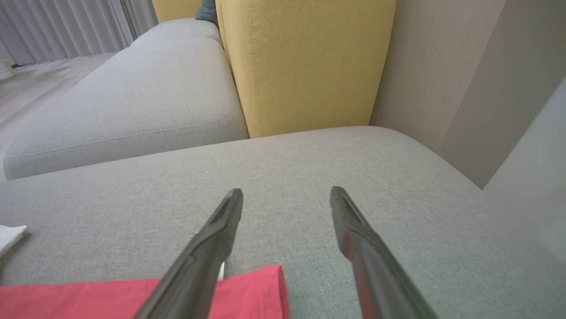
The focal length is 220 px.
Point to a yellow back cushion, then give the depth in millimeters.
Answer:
(305, 67), 417 millimeters

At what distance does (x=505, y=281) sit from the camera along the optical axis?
7.41 inches

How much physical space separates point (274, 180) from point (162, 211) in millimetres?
137

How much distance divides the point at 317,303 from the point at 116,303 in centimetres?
16.2

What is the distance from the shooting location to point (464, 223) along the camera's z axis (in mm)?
237

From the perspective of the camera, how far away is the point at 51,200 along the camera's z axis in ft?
0.880

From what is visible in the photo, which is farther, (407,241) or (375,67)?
(375,67)

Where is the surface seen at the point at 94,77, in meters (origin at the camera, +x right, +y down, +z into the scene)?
(-0.653, -0.343, 0.725)

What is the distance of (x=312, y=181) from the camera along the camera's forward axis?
28.3 centimetres

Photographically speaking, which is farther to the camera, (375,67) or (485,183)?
(485,183)

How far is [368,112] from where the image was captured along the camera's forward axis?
0.529m

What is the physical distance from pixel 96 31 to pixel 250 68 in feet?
11.887

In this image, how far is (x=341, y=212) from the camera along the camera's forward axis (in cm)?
9.2

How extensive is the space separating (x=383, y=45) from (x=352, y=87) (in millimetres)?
94

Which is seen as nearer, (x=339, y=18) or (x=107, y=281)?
(x=107, y=281)

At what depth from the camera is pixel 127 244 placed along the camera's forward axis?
0.212 meters

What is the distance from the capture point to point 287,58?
0.401 metres

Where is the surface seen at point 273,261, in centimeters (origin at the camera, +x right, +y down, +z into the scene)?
(-0.9, 7.8, 20.1)
